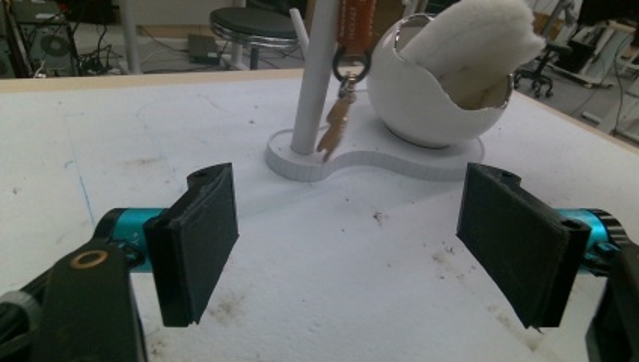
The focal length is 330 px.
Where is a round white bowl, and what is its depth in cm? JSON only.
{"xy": [416, 109], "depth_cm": 27.8}
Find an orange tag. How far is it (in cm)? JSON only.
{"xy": [353, 21], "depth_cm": 19.7}
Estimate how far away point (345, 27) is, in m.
0.201
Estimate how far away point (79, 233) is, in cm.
17.8
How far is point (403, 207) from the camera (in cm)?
25.9
